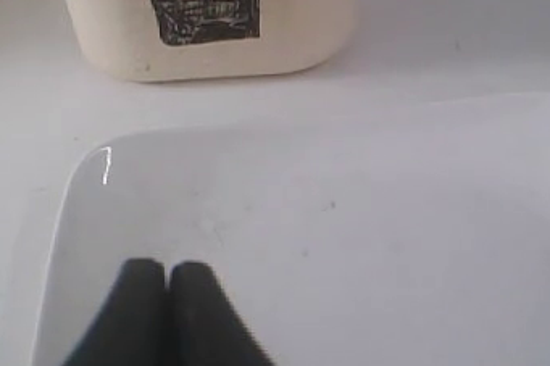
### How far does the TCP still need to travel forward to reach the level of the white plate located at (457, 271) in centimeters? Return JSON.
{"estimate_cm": 17.3}

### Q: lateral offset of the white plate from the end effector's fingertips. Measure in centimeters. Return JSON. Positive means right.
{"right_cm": 12.1}

